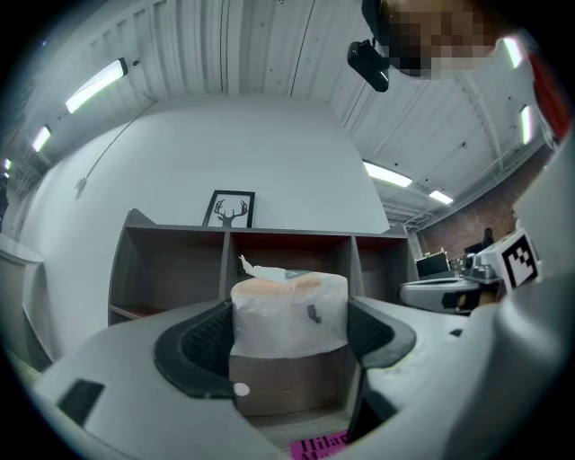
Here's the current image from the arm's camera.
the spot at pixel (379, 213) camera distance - 22.8 inches
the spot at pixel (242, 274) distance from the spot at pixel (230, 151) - 22.2 inches
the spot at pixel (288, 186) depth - 21.1 inches
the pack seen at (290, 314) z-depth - 3.4 inches
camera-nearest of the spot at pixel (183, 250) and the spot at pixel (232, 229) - The spot at pixel (232, 229)
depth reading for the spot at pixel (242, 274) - 14.5 inches
